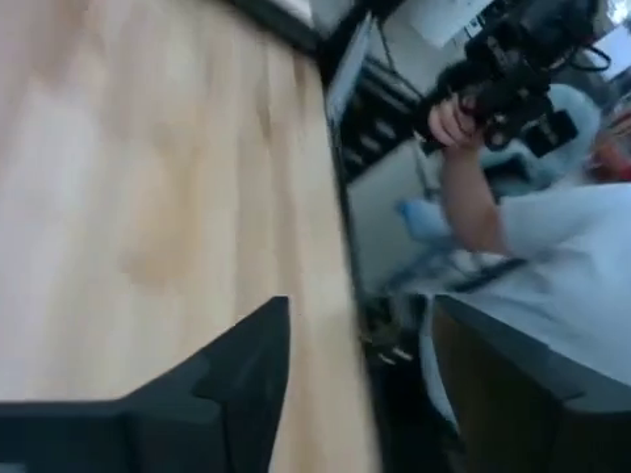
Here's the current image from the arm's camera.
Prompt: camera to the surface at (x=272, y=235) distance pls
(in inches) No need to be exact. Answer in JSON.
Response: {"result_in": 17}

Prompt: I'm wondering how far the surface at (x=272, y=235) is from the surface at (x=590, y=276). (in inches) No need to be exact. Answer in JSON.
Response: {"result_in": 14}

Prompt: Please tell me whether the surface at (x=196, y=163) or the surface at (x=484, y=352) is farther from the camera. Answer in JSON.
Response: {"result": "surface at (x=196, y=163)"}

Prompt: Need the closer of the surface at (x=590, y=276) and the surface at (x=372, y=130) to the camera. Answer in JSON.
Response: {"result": "surface at (x=590, y=276)"}

